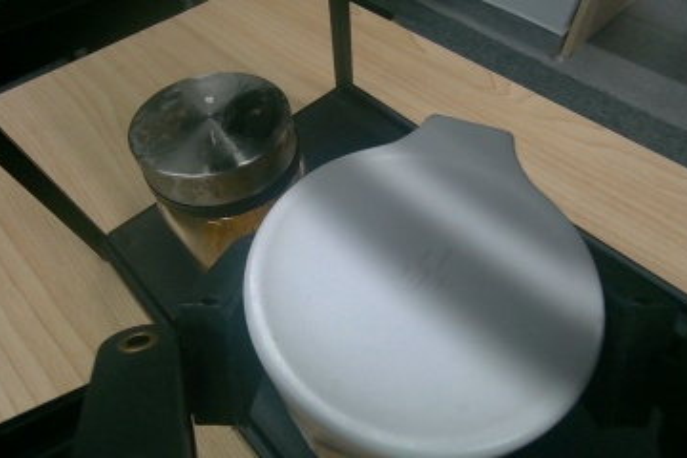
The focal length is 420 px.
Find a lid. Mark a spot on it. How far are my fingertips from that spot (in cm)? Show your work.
Where the fingertips would meet: pixel (400, 261), depth ≈ 11.2 cm
Lid: pixel (212, 130), depth ≈ 15.8 cm
Ahead = object depth - fingertip depth = 15.8 - 11.2 = 4.6 cm
Right of the fingertips ≈ -6.8 cm
Down from the fingertips ≈ -4.6 cm
Straight-line distance = sqrt(ahead^2 + right^2 + down^2) = sqrt(4.6^2 + (-6.8)^2 + (-4.6)^2) = 9.4 cm
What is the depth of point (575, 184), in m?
0.290
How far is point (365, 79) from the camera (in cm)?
35.8
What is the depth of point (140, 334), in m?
0.068
